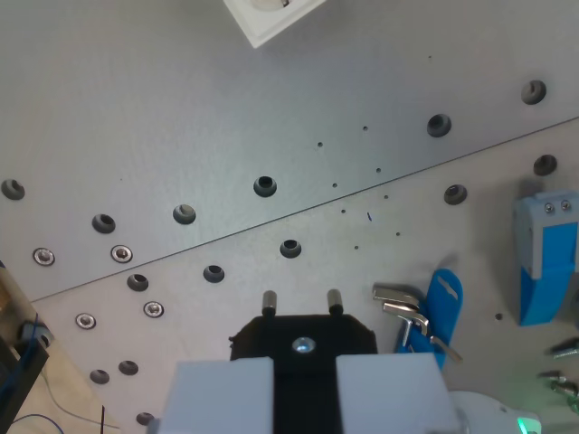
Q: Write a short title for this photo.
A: Gripper above a metal worktop
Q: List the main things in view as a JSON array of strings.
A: ["grey metal surface with holes", "robot gripper", "set of hex keys in a blue holder", "blue and grey device", "white object at the top edge", "cables"]
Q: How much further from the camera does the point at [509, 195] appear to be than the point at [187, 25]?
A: 0.066 m
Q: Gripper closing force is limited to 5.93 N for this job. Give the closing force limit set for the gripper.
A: 5.93 N
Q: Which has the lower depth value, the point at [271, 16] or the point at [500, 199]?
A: the point at [271, 16]
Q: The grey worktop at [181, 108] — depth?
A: 0.407 m
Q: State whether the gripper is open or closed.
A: The gripper is open, with a gap between its two fingers.
